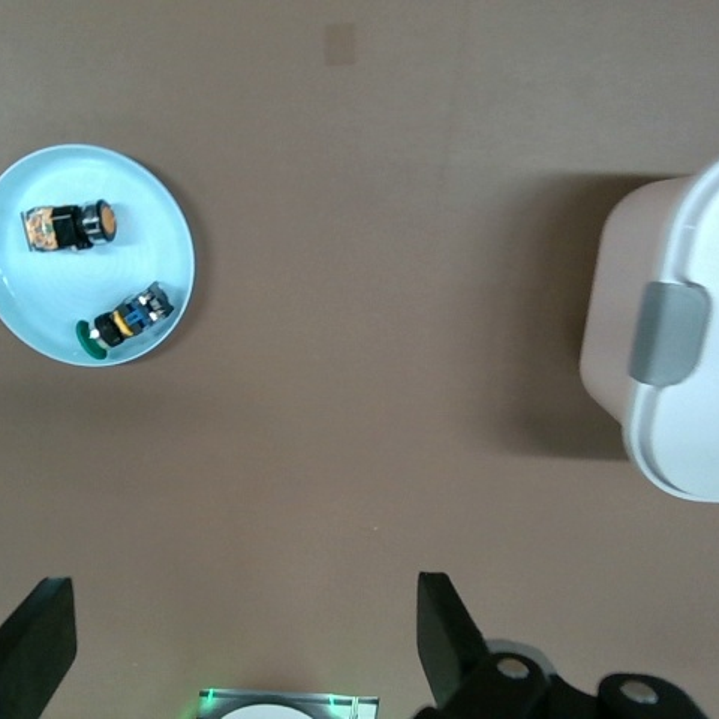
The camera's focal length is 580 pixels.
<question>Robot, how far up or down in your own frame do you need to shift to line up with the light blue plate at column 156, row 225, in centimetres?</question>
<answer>Up 15.2 cm.</answer>
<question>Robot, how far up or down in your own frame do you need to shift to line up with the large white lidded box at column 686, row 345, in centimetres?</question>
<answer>Up 5.8 cm.</answer>
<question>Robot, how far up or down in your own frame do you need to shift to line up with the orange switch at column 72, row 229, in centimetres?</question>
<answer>Up 14.5 cm.</answer>
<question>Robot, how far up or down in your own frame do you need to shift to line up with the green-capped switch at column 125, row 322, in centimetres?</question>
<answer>Up 7.0 cm.</answer>
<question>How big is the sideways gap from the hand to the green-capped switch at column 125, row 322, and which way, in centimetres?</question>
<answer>Left 12.3 cm.</answer>
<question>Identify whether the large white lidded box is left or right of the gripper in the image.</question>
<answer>Right.</answer>
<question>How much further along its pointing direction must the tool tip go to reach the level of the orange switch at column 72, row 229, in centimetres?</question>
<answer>31.4 cm.</answer>
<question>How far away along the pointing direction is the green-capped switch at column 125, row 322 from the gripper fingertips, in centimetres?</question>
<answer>31.9 cm.</answer>
